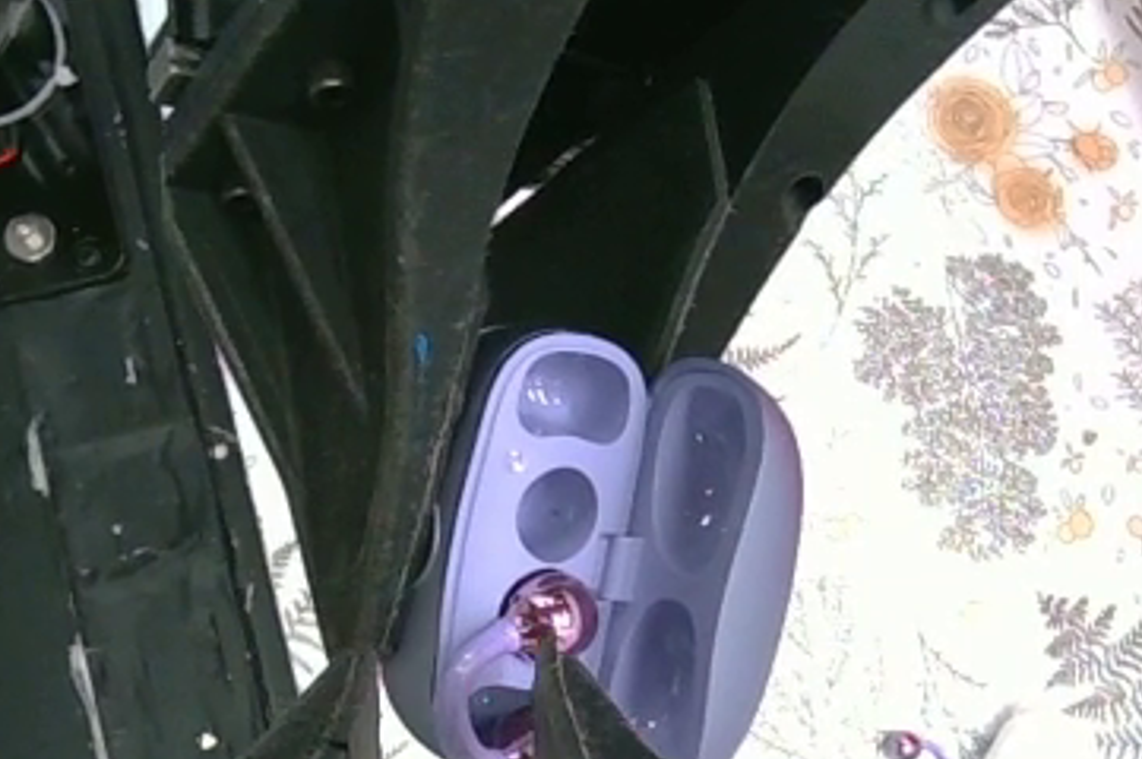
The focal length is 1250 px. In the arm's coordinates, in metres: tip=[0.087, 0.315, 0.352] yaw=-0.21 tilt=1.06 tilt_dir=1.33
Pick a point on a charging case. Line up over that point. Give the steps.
Charging case: pixel (659, 494)
Where the gripper would land: (451, 682)
Error right in the picture ≈ 0.027 m
Error up in the picture ≈ 0.024 m
Picture right, in the arm's axes = (cos(yaw), sin(yaw)) = (cos(-0.21), sin(-0.21)) = (0.978, -0.208)
Picture up, in the arm's axes = (-sin(yaw), cos(yaw)) = (0.208, 0.978)
Move = error right × picture right + error up × picture up = 0.027 × (0.978, -0.208) + 0.024 × (0.208, 0.978) = (0.031, 0.018) m
Goal = tip + move = (0.087, 0.315) + (0.031, 0.018) = (0.118, 0.333) m
Distance to move = √(0.031² + 0.018²) = 0.036 m
Already lined up (within 0.02 m)? 0.036 ≥ 0.02, so no
